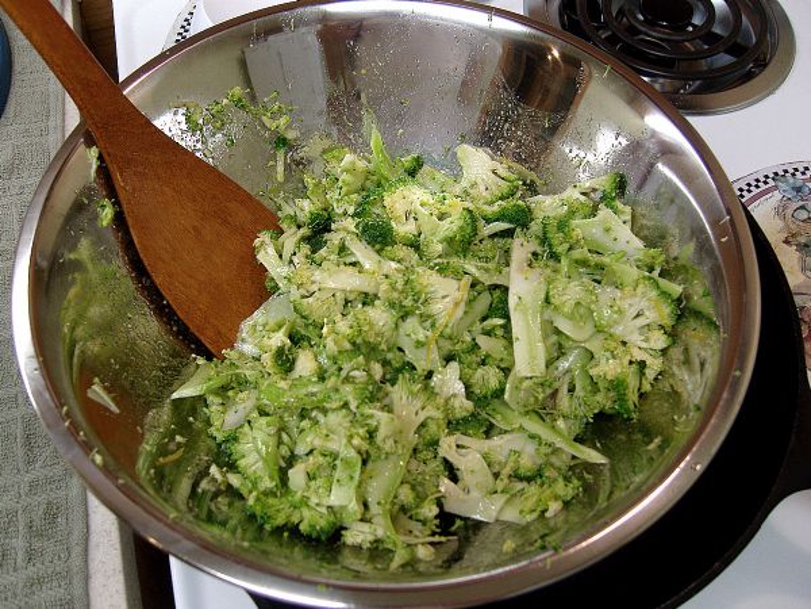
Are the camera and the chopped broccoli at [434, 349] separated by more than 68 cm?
no
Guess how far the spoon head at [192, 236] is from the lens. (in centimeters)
Depth: 45.5 cm.
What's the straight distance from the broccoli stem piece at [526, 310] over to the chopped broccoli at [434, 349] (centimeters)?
Looks like 3.8 cm.
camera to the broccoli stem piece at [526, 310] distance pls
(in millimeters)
Approximately 430 mm.
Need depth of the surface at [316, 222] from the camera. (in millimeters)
Somewhere near 477 mm.
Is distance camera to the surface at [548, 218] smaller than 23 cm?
no
